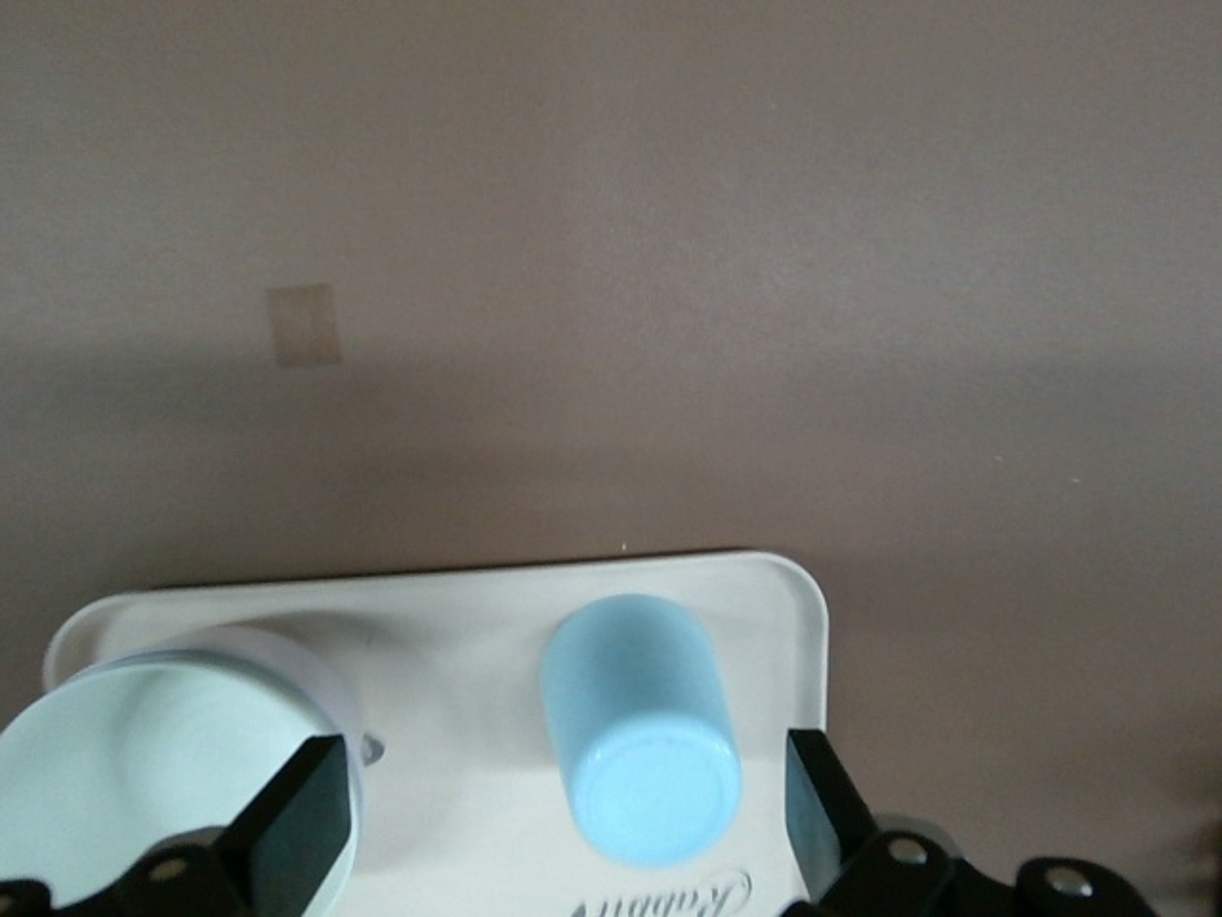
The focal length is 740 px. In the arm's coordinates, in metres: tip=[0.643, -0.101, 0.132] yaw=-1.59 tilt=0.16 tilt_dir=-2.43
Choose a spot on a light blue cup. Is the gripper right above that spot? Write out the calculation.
Light blue cup: pixel (634, 698)
Where the gripper would land: (554, 550)
Error right in the picture ≈ 0.024 m
Error up in the picture ≈ -0.030 m
Picture right, in the arm's axes = (cos(yaw), sin(yaw)) = (cos(-1.59), sin(-1.59)) = (-0.019, -1.000)
Picture up, in the arm's axes = (-sin(yaw), cos(yaw)) = (1.000, -0.019)
Move = error right × picture right + error up × picture up = 0.024 × (-0.019, -1.000) + (-0.030) × (1.000, -0.019) = (-0.030, -0.023) m
Target = tip + move = (0.643, -0.101) + (-0.030, -0.023) = (0.613, -0.124) m
Distance to move = √((-0.030)² + (-0.023)²) = 0.038 m
Lined up (within 0.02 m)? 0.038 ≥ 0.02, so no
